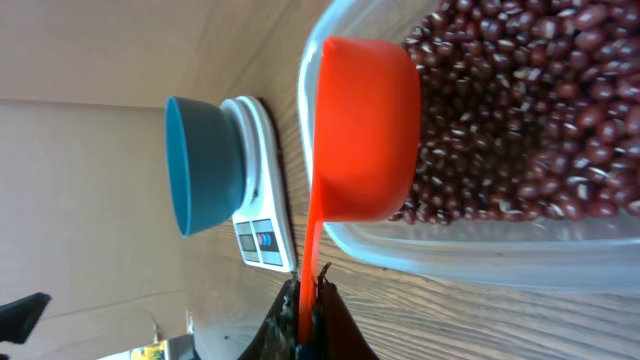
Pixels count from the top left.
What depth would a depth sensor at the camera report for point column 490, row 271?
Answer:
Somewhere near 9.5 centimetres.
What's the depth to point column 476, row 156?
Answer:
Roughly 13.4 centimetres.
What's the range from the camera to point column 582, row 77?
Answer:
Roughly 10.5 centimetres.
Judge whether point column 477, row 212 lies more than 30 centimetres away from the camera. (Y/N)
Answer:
N.
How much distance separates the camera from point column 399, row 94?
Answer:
That's 9.3 centimetres.
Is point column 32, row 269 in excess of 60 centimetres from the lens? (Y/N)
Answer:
Y.
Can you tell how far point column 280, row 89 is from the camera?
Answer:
Roughly 36.3 centimetres from the viewpoint.
